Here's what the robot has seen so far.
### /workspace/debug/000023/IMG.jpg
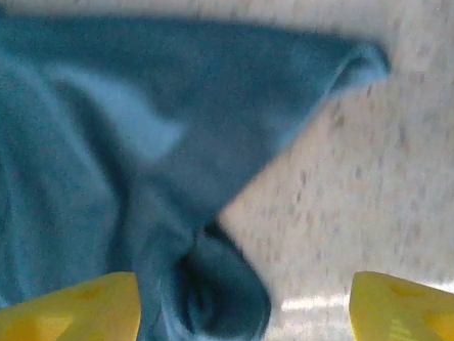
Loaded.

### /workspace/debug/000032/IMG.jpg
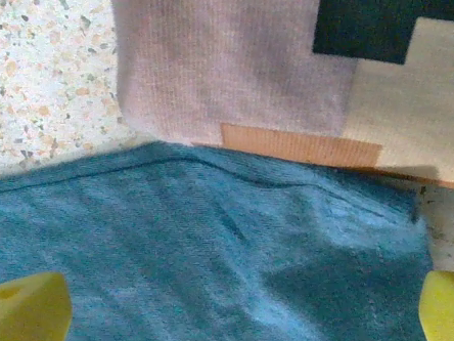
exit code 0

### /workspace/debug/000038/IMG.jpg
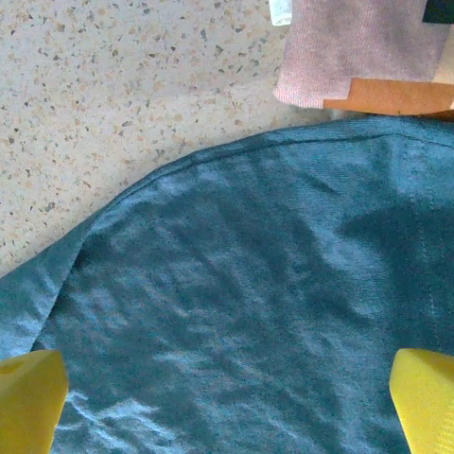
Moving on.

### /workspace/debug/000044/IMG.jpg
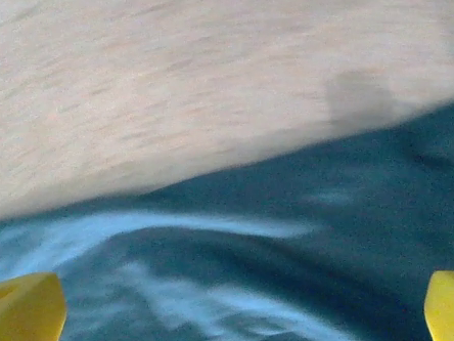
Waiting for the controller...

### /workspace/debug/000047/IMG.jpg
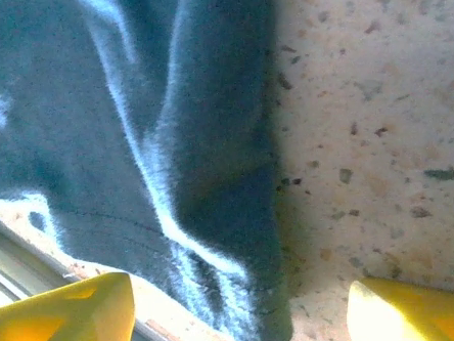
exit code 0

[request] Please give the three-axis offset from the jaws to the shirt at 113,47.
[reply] Left by 3.1 centimetres, up by 5.1 centimetres, forward by 2.6 centimetres
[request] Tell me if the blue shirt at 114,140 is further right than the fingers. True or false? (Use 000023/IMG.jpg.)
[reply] False
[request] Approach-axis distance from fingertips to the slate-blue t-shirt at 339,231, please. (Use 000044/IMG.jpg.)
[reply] About 8.4 centimetres
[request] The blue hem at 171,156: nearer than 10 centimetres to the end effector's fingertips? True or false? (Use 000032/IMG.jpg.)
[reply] True
